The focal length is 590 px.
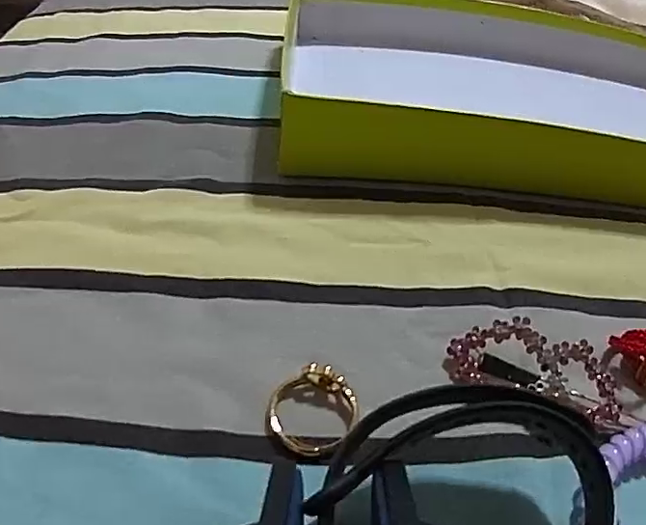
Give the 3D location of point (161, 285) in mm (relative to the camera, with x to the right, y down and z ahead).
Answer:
(-49, 6, 175)

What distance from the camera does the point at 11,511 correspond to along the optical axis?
0.386 ft

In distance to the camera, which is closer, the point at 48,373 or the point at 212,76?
the point at 48,373

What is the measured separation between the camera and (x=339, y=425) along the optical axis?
0.474 ft

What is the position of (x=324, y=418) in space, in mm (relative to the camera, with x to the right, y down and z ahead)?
(0, 39, 145)

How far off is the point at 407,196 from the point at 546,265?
0.185 feet

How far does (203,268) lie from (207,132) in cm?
8.3

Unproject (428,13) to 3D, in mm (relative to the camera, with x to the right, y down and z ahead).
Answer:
(59, -143, 316)

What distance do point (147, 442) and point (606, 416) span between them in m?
0.123

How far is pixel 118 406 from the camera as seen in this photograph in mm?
143

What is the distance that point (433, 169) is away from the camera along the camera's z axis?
0.215m

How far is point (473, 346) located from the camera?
160 mm

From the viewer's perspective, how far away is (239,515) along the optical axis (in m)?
0.124

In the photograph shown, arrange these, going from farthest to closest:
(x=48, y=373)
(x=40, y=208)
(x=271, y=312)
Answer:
(x=40, y=208) > (x=271, y=312) > (x=48, y=373)

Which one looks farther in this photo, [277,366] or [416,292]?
[416,292]

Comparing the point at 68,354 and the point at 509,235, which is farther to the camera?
the point at 509,235

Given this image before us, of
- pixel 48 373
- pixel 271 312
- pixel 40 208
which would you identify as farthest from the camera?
pixel 40 208

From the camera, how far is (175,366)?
15.4cm

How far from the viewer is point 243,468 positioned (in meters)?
0.133

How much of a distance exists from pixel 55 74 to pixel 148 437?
8.91 inches

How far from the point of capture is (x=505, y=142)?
0.675ft

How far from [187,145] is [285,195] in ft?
0.172

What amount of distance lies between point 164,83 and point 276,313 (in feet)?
0.523
